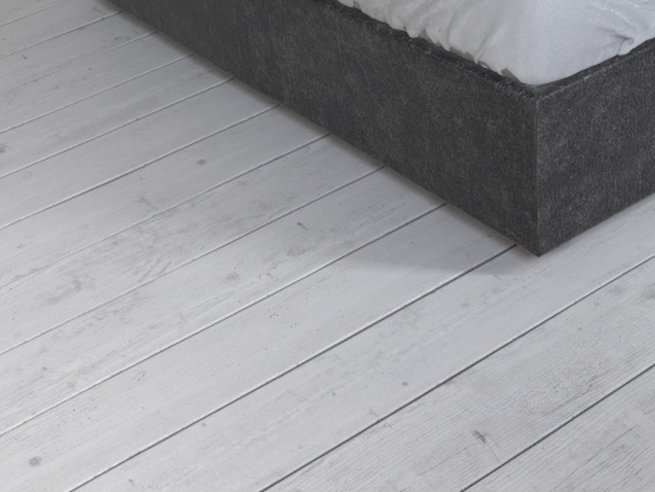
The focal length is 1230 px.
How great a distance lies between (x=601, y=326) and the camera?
1847 millimetres

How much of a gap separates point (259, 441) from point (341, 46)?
77 centimetres

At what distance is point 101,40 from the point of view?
2877 millimetres

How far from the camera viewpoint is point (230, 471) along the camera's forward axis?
168 cm

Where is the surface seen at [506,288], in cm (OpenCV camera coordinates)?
(28, 7, 194)

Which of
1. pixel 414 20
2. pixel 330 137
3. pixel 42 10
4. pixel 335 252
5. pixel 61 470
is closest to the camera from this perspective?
pixel 61 470

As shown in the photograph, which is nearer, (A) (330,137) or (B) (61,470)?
(B) (61,470)

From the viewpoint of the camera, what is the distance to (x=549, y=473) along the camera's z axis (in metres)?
1.62

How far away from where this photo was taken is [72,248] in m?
2.17

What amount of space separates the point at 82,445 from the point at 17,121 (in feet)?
3.44

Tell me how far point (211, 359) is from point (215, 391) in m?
0.07

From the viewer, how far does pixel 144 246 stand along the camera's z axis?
215 cm

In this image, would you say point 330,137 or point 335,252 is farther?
point 330,137

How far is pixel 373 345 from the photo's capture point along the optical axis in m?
1.87

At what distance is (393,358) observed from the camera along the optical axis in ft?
6.04

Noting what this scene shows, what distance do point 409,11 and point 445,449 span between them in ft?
2.31

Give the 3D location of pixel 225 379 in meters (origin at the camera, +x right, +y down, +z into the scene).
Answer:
(-0.15, 0.20, 1.84)

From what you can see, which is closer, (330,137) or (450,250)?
(450,250)

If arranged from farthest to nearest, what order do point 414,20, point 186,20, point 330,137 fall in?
point 186,20 > point 330,137 > point 414,20

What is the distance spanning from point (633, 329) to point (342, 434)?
18.3 inches

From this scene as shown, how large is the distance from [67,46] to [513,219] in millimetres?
1366

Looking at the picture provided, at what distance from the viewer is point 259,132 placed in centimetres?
243

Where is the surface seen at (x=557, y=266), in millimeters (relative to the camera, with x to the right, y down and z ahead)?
(365, 32, 1976)
